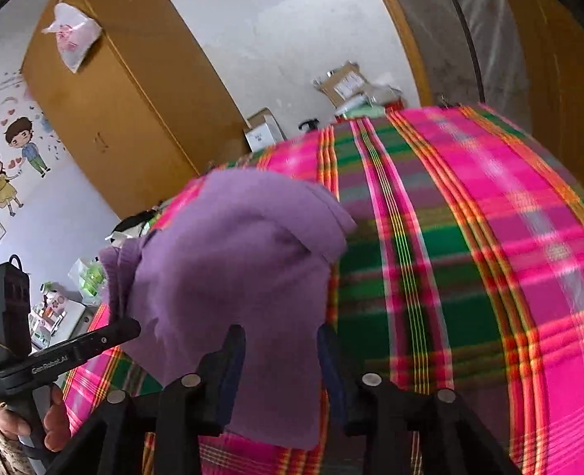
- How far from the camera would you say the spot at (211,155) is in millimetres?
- 1093 mm
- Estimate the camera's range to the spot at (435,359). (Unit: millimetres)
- 123 mm
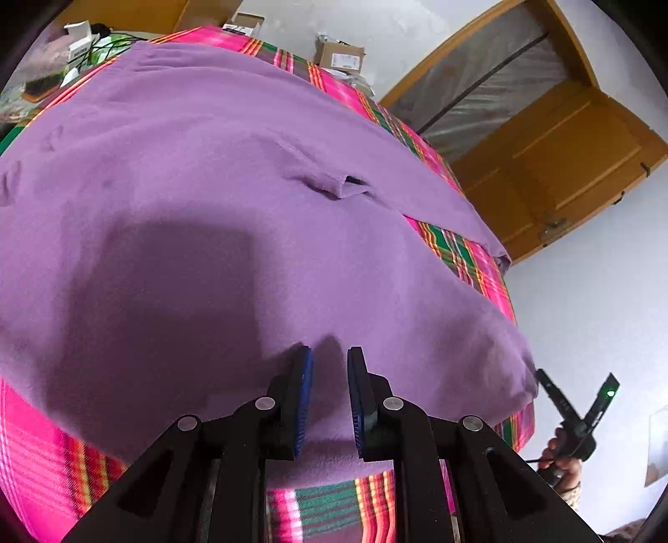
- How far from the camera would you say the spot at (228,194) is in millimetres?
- 136 mm
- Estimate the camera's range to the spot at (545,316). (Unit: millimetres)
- 993 mm
